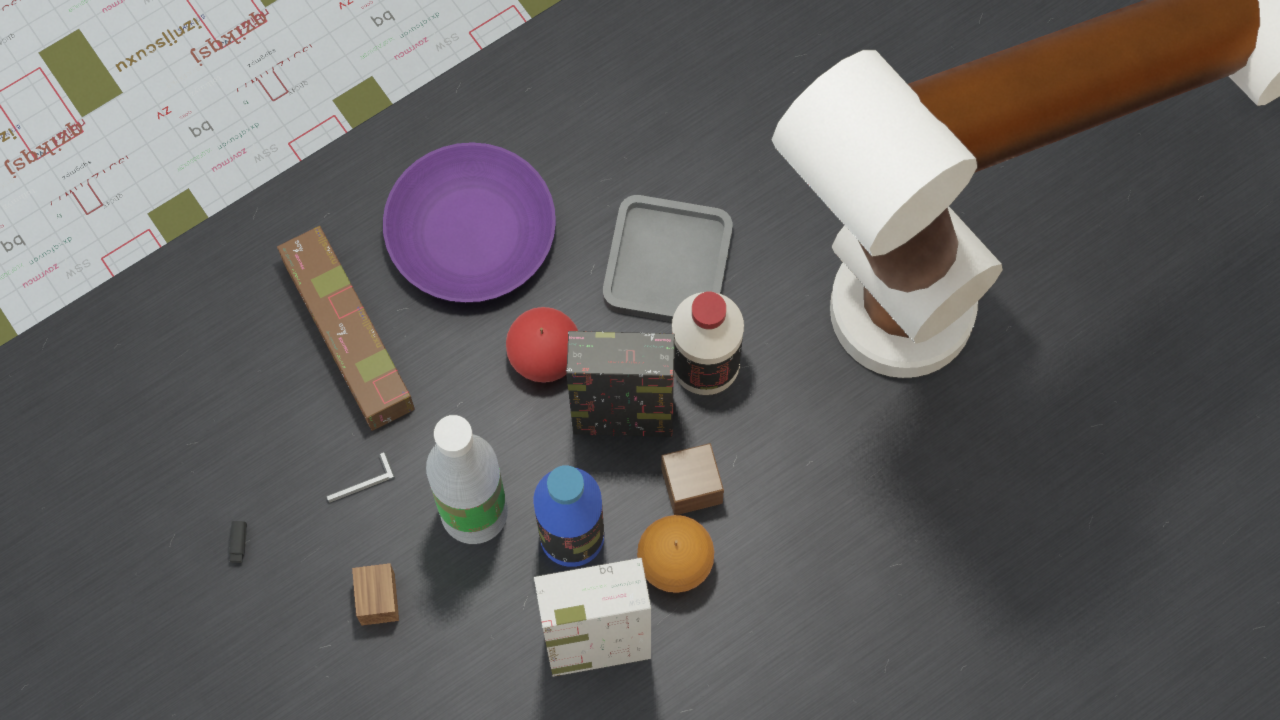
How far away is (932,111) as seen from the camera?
64.02 inches

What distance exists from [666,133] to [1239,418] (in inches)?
23.22

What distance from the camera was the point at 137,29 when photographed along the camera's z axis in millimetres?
2900

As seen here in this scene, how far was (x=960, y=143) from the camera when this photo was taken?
5.312 feet

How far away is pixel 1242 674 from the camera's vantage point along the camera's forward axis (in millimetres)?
1990

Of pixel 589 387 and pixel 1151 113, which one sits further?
pixel 1151 113

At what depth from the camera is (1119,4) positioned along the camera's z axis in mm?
2208

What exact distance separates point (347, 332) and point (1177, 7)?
783 mm

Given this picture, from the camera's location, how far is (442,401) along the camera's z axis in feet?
6.814

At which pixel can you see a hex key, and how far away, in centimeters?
[366, 483], 204.5 centimeters

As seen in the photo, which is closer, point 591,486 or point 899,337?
point 591,486

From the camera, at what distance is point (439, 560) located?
2028mm

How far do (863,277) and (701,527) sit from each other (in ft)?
0.847

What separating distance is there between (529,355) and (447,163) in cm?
22.3

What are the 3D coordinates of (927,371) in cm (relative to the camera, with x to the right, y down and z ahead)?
(26.0, 1.0, 207.1)

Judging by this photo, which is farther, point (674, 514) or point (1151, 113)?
point (1151, 113)

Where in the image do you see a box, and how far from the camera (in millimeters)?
(346,328), 2059 millimeters

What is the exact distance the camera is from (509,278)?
6.893ft

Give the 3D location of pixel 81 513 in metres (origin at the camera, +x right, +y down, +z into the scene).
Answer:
(-0.499, 0.137, 2.044)
